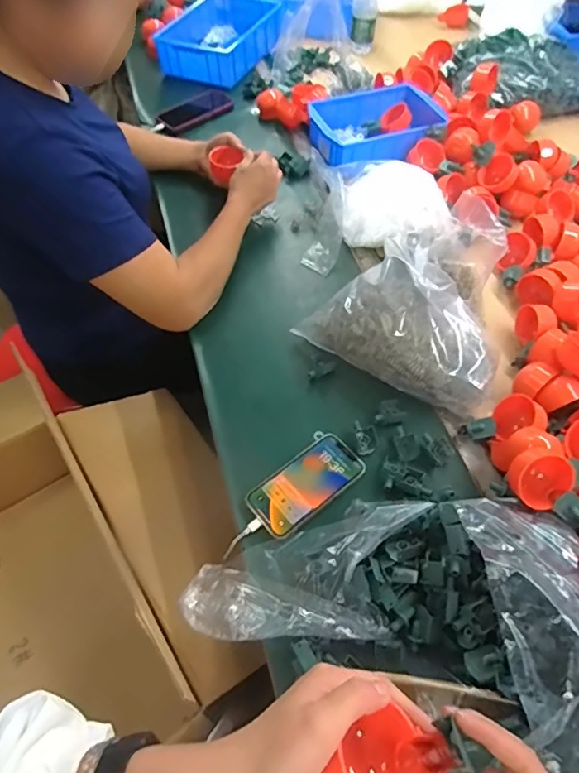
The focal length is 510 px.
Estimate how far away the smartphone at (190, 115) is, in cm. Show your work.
Opposite edges: (163, 129), (230, 98)
Real span across the view ≈ 16.4 cm
Apparent span = √((230 − 163)² + (129 − 98)²) = 74 px
Distance = focal length × real span / apparent span = 510 × 16.4 / 74 = 113.0 cm
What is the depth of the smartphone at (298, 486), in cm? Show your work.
Opposite edges: (260, 521), (350, 449)
Real span across the view ≈ 14.6 cm
Apparent span = √((350 − 260)² + (521 − 449)²) = 115 px
Distance = focal length × real span / apparent span = 510 × 14.6 / 115 = 64.7 cm
